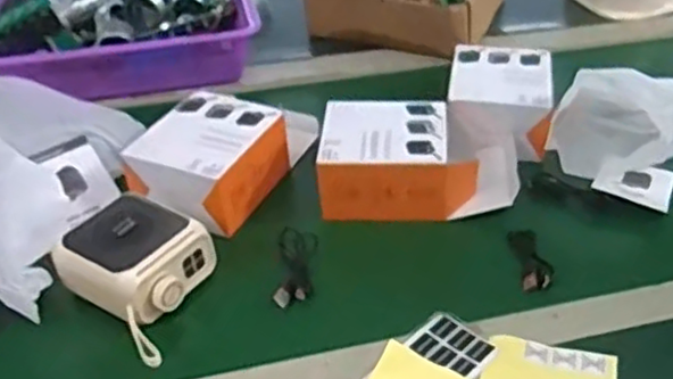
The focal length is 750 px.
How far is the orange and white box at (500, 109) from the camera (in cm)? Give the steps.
Opposite edges: (519, 48), (520, 160)
Actual size ≈ 11.1 cm
Size in the image = √((520 − 519)² + (160 − 48)²) = 112 px
Distance = focal length × actual size / size in the image = 750 × 11.1 / 112 = 74.3 cm
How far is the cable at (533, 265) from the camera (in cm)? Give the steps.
Opposite edges: (521, 229), (541, 291)
Actual size ≈ 5.4 cm
Size in the image = √((541 − 521)² + (291 − 229)²) = 65 px
Distance = focal length × actual size / size in the image = 750 × 5.4 / 65 = 62.3 cm
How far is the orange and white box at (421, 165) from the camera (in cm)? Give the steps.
Opposite edges: (316, 161), (517, 161)
Actual size ≈ 18.3 cm
Size in the image = 517 − 316 = 201 px
Distance = focal length × actual size / size in the image = 750 × 18.3 / 201 = 68.3 cm
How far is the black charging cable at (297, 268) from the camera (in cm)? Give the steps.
Opposite edges: (293, 228), (285, 309)
Actual size ≈ 6.7 cm
Size in the image = √((293 − 285)² + (309 − 228)²) = 81 px
Distance = focal length × actual size / size in the image = 750 × 6.7 / 81 = 62.0 cm
